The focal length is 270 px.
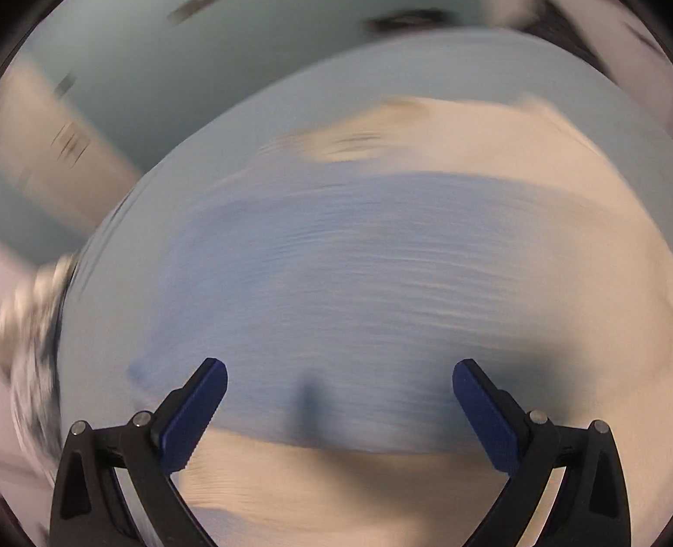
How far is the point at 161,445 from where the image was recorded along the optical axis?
5.1 centimetres

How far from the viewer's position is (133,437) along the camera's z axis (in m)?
0.05

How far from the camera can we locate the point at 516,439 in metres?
0.05

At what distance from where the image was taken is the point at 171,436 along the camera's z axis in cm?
5.8

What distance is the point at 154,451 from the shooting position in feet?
0.16
